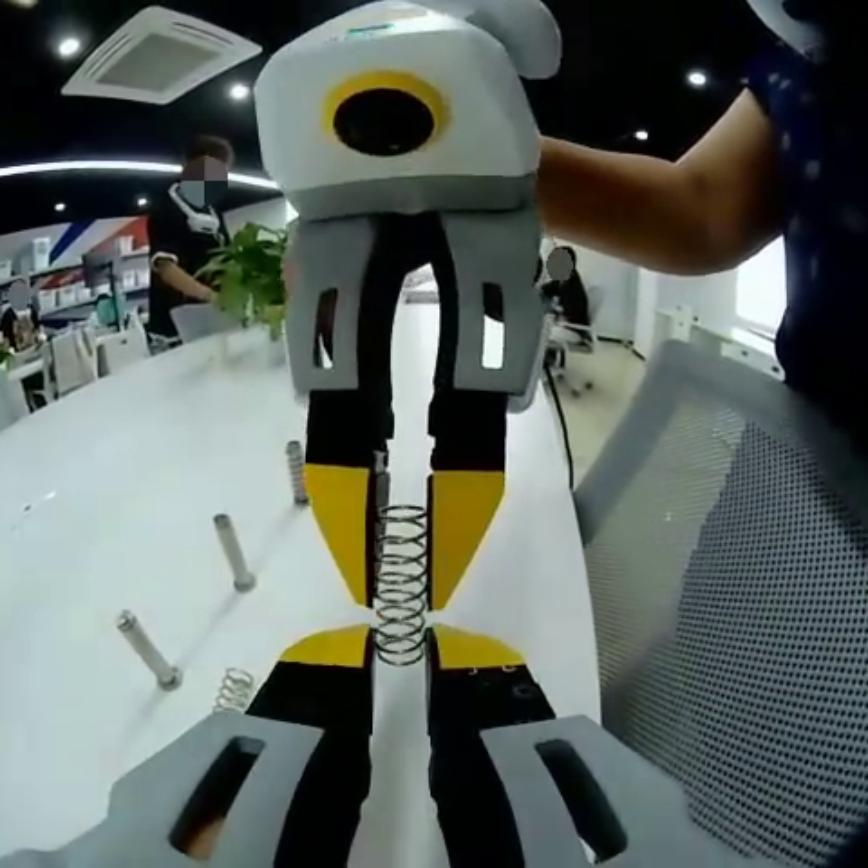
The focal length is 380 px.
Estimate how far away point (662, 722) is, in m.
0.152
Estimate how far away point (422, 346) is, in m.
0.896
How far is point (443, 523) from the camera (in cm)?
10.9
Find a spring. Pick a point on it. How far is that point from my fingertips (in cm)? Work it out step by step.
Where the fingertips would meet: pixel (418, 626), depth ~ 11.6 cm
Spring: pixel (402, 583), depth ~ 11.8 cm
Ahead = object depth - fingertip depth = 11.8 - 11.6 = 0.2 cm
Right of the fingertips ~ -0.5 cm
Down from the fingertips ~ -1.5 cm
Straight-line distance = sqrt(ahead**2 + right**2 + down**2) = sqrt(0.2**2 + (-0.5)**2 + (-1.5)**2) = 1.6 cm
